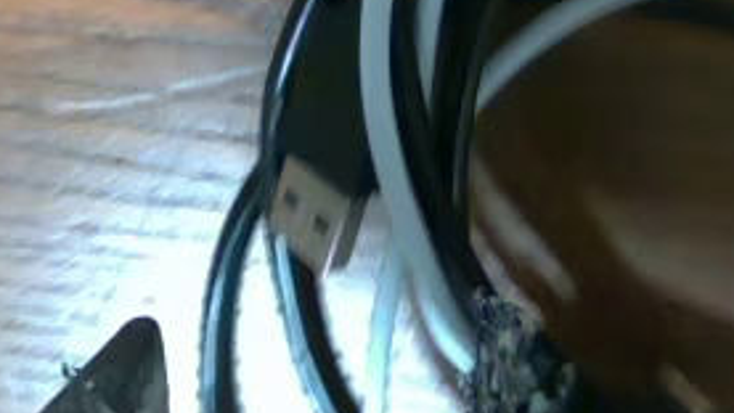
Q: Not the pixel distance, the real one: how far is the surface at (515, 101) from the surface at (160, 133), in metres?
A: Approx. 0.052 m
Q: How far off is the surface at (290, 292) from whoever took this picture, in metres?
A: Approx. 0.129 m
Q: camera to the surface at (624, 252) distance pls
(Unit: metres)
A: Approx. 0.125 m
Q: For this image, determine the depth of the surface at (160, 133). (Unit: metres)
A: Approx. 0.127 m
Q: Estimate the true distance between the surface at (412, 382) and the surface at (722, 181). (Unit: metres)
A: Approx. 0.053 m
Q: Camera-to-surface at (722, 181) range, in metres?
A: Approx. 0.121 m
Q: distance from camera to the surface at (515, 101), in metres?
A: Approx. 0.120 m
